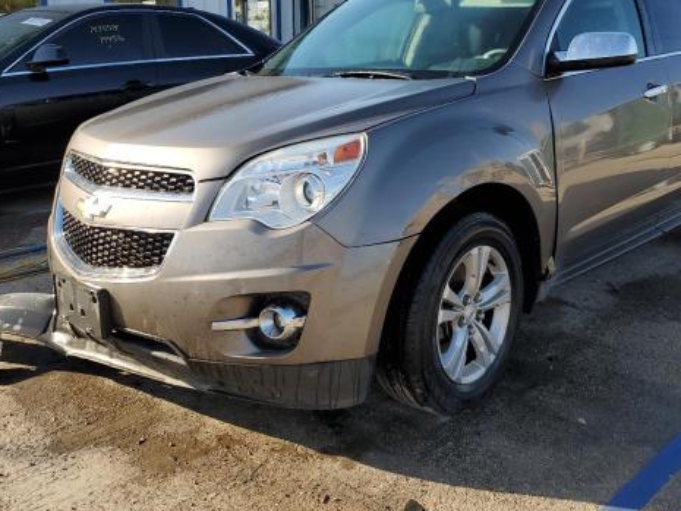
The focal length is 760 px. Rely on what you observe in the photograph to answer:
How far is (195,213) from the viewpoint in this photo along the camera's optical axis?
244cm

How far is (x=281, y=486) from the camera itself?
8.53 feet

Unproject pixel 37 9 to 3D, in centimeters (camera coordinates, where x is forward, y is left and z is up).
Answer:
(667, 269, 219)

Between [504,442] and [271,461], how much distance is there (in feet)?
2.84

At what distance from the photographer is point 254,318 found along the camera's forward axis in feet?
7.96

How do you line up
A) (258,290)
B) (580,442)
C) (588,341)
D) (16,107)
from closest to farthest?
1. (258,290)
2. (580,442)
3. (588,341)
4. (16,107)

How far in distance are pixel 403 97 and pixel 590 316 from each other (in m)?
1.98

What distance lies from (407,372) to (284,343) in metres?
0.51

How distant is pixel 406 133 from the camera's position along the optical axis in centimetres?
259

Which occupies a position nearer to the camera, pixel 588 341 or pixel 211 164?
pixel 211 164

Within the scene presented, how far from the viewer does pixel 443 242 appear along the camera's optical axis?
8.83ft

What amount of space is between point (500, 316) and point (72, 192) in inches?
70.1

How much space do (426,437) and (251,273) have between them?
1026 millimetres

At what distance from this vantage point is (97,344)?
277cm

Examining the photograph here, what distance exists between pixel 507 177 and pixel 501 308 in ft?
1.84

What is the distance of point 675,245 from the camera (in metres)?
5.41

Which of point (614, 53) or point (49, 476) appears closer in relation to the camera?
point (49, 476)

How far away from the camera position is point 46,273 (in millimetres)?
4724

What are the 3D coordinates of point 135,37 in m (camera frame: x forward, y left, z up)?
(6.64, 1.81, 1.93)

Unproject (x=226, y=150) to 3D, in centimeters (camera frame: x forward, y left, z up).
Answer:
(249, 38, 35)

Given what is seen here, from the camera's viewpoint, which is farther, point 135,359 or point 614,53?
point 614,53

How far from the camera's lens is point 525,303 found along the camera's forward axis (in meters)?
3.43

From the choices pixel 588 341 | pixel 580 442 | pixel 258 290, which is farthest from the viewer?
pixel 588 341
